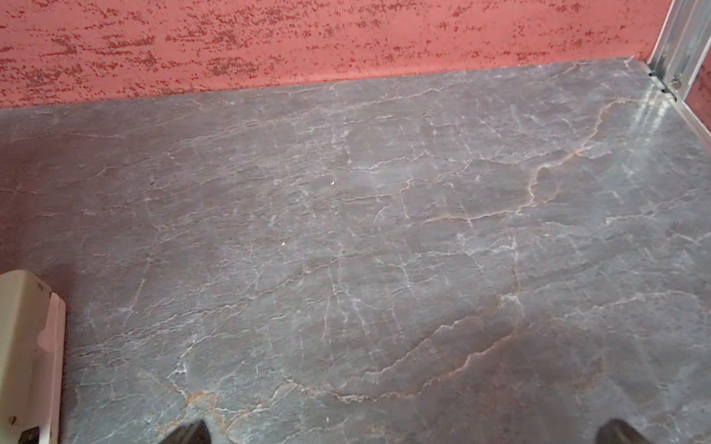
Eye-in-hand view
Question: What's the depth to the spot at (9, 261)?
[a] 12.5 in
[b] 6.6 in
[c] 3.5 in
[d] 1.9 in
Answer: [a]

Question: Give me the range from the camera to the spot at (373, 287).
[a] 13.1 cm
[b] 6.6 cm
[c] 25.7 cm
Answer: [c]

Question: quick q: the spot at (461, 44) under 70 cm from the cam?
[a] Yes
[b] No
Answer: [a]

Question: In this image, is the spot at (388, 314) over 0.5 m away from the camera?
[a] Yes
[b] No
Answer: [b]

